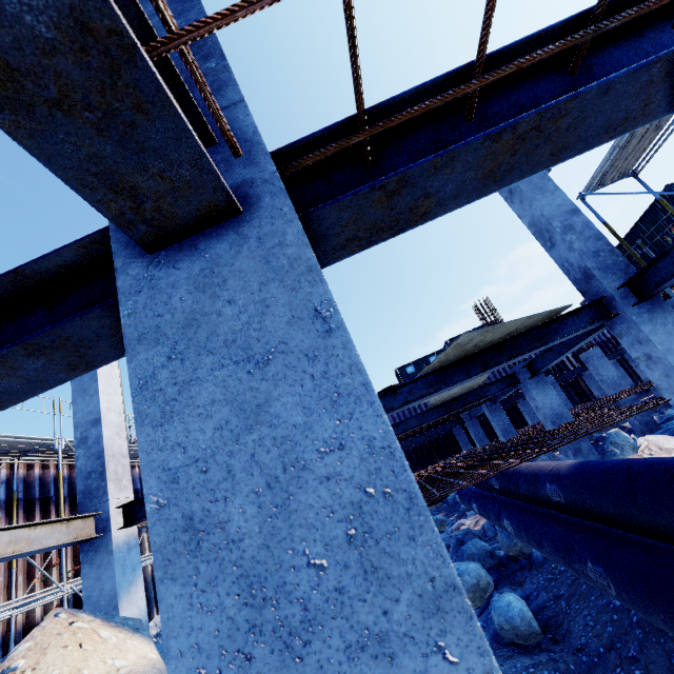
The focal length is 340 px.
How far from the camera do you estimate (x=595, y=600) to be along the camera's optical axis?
17.7ft

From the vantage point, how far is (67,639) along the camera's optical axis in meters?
2.71

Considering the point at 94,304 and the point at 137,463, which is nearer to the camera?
the point at 94,304

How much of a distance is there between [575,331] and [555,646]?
506 cm

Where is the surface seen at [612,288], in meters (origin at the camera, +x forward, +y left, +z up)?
(5.72, -4.68, 0.83)

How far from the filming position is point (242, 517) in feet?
2.45

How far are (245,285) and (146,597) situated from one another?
56.5 feet

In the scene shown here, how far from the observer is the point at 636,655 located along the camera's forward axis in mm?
4332

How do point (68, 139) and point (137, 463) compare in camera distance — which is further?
point (137, 463)

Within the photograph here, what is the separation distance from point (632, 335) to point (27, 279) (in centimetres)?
754

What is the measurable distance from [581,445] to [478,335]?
7.01 meters

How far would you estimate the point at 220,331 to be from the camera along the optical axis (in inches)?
36.5

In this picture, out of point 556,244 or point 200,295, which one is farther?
point 556,244

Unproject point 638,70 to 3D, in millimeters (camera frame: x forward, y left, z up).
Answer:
(1162, -1040, 921)

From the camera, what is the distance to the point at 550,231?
6.46 m

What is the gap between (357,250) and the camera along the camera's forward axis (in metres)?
1.46

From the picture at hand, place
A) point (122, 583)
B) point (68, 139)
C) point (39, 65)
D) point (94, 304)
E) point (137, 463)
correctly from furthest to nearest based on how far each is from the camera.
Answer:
point (137, 463)
point (122, 583)
point (94, 304)
point (68, 139)
point (39, 65)

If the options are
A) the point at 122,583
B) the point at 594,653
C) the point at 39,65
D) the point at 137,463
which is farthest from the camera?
the point at 137,463

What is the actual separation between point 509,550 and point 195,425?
9866mm

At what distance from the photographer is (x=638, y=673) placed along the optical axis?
416 cm

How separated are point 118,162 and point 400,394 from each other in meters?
5.63

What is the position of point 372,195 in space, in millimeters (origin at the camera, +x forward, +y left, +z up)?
(1209, -127, 508)

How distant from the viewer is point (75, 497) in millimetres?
11828
